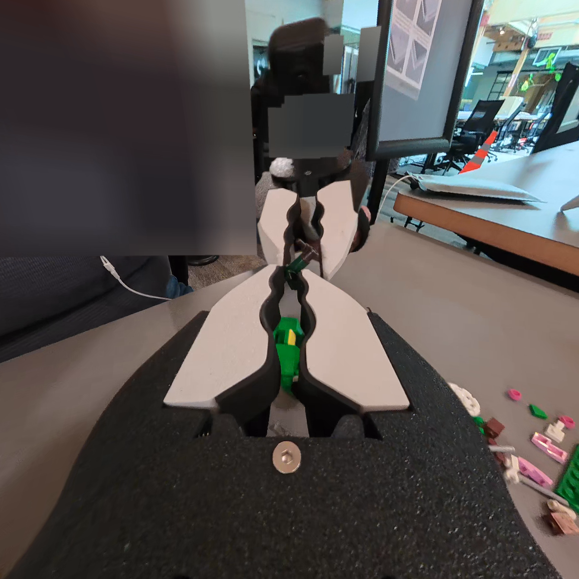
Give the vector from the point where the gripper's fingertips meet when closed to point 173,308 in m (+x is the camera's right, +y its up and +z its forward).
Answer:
(-0.125, -0.030, 0.116)

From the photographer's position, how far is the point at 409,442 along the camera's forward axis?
0.182 feet

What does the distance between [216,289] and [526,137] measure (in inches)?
284.74

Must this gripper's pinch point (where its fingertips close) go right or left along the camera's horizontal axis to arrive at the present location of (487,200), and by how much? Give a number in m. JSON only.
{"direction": "right", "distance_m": 0.347}

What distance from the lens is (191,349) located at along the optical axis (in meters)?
0.078

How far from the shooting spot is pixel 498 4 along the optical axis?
4.356 m

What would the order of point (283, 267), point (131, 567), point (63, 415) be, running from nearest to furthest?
point (131, 567) → point (283, 267) → point (63, 415)

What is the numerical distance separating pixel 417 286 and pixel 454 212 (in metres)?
0.168

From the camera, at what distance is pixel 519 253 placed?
335 mm

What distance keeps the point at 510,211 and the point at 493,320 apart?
0.796ft

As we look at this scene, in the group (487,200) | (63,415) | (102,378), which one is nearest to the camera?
(63,415)

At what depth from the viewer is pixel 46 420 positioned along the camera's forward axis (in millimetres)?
168

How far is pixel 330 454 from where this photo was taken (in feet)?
0.163

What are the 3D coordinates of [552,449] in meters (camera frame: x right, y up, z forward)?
(0.174, -0.106, 0.161)

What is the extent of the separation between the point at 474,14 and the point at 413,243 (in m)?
0.356

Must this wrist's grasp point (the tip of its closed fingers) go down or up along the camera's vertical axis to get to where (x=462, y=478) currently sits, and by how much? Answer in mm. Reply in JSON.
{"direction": "down", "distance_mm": 49}

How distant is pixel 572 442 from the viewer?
6.56 inches

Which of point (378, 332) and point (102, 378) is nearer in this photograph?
point (378, 332)

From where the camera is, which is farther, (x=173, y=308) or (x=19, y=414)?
(x=173, y=308)

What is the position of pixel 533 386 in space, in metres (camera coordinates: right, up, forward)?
(0.200, -0.080, 0.200)

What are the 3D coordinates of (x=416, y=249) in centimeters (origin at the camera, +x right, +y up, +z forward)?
(19.9, 6.2, 38.1)

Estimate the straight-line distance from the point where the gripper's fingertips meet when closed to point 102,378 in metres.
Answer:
0.177

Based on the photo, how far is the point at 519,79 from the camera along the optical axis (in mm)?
4574

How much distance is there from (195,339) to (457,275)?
0.357 meters

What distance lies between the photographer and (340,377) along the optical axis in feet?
0.229

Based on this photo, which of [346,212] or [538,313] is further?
[538,313]
